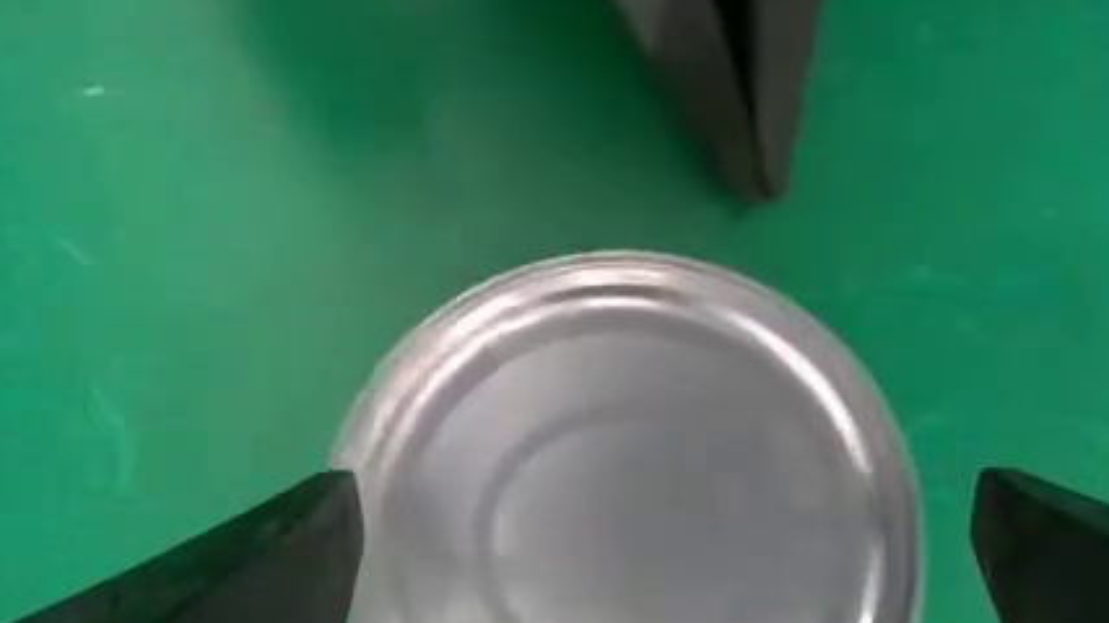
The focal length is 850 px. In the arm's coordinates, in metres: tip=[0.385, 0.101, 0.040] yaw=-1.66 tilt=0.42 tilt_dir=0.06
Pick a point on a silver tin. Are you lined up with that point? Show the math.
Silver tin: at (637, 613)
Spot straight below the gripper: (664, 488)
Error right in the picture ≈ -0.004 m
Error up in the picture ≈ -0.018 m
Picture right, in the arm's axes = (cos(yaw), sin(yaw)) = (cos(-1.66), sin(-1.66)) = (-0.089, -0.996)
Picture up, in the arm's axes = (-sin(yaw), cos(yaw)) = (0.996, -0.089)
Move = error right × picture right + error up × picture up = -0.004 × (-0.089, -0.996) + (-0.018) × (0.996, -0.089) = (-0.018, 0.006) m
New position = tip + move = (0.385, 0.101) + (-0.018, 0.006) = (0.367, 0.107) m
Distance to move = √((-0.018)² + 0.006²) = 0.019 m
Lined up (within 0.02 m)? 0.019 < 0.02, so yes
